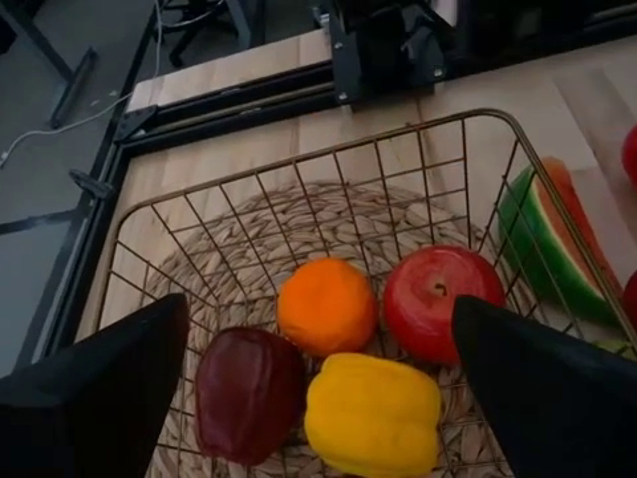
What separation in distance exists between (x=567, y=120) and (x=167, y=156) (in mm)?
464

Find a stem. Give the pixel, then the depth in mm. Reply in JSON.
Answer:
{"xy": [441, 290], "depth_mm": 278}

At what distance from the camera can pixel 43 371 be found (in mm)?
63

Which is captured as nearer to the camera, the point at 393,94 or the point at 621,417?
the point at 621,417

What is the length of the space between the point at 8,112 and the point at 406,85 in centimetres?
313.0

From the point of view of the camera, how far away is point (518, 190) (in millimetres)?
350

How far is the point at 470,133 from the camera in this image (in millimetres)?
456

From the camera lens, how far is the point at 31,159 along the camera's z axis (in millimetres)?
2288

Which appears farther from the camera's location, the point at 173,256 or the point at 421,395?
the point at 173,256

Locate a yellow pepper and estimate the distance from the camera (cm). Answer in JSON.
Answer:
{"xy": [373, 414], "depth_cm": 25.1}

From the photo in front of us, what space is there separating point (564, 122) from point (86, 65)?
3061mm

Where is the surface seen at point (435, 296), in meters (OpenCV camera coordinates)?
(0.074, 0.037, 0.278)

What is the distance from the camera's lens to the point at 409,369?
26.8 cm

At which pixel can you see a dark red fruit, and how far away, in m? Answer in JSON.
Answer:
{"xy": [248, 393], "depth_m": 0.278}

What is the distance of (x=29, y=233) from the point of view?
6.324 ft

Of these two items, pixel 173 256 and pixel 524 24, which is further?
pixel 173 256

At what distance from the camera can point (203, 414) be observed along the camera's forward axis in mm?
278

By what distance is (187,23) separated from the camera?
95.15 inches

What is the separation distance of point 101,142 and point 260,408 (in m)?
2.304

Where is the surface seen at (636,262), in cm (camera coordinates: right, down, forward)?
(24.0, 1.8, 33.9)
